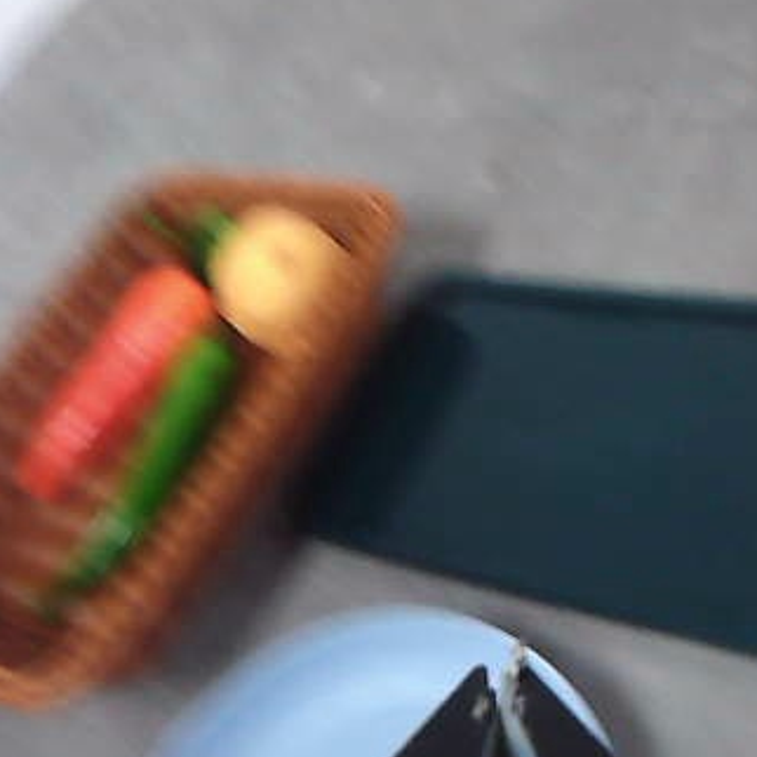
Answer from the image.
**Question:** What left/right and up/down correction puts the blue plate at 297,755 dead ahead of the jaws (mm)? A rough figure will do. Spell it out.
**Answer:** Eighty-two millimetres to the left, one hundred eighty-six millimetres down

**Question:** What's the approach distance from the fingertips to the blue plate at 297,755 (mm)? A rough figure will do. Spell it out.
**Answer:** Two hundred fifty millimetres

